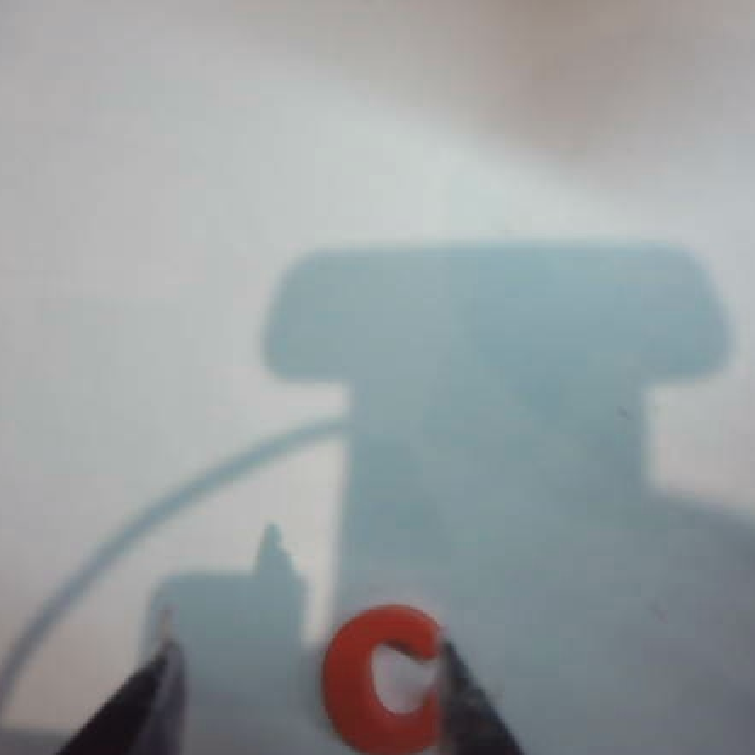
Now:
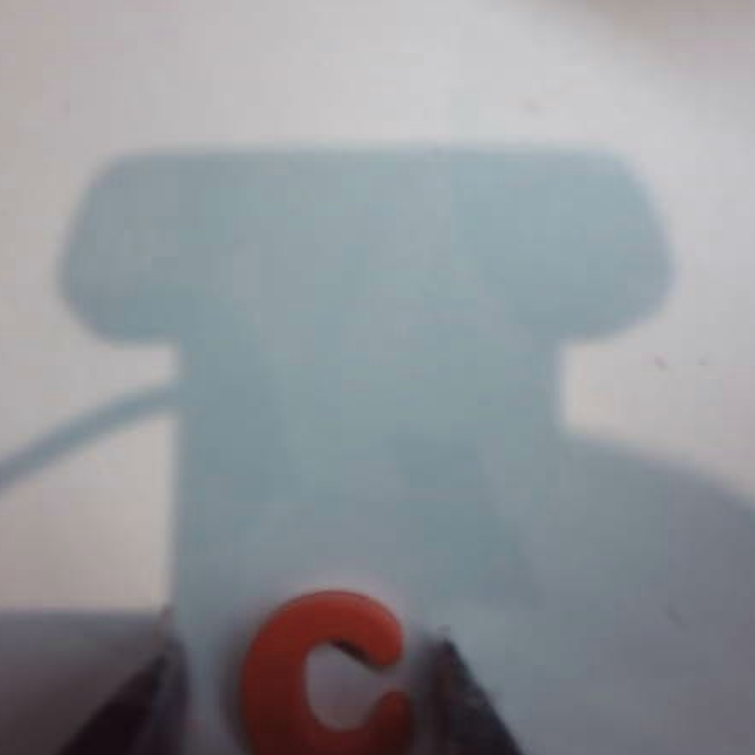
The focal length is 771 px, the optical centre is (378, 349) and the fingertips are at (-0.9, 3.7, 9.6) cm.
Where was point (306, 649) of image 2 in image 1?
[370, 649]
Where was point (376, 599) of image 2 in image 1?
[422, 611]
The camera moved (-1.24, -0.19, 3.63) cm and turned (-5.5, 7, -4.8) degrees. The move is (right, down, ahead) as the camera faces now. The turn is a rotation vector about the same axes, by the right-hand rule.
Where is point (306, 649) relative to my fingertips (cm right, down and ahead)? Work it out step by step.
Same point in image 1: (370, 649)
Lens distortion: small
Without the rotation = (370, 649) rotated by (5.5, -7, 4.8) degrees = (255, 564)
Shift in y = 564 - 649 = -85 px
Pixels from centre = 564 - 349 = 215 px
Depth = (focal length × move down - pixels from centre × move ahead) / shift = (771 × (-0.19) - 215 × 3.63) / (-85) = (-146.49 - 780.45) / (-85) = -926.94 / (-85) = 10.9 cm
Right of the camera = (x - centre x) × depth / focal length = (306 - 378) × 10.9 / 771 = -1.0 cm
Down from the camera = (y - centre y) × depth / focal length = (649 - 349) × 10.9 / 771 = 4.2 cm
From the fingertips = (right, down, depth) - fingertips = (-1.0, 4.2, 10.9) - (-0.9, 3.7, 9.6) = (-0.1, 0.5, 1.3) cm
Between the fingers? maybe
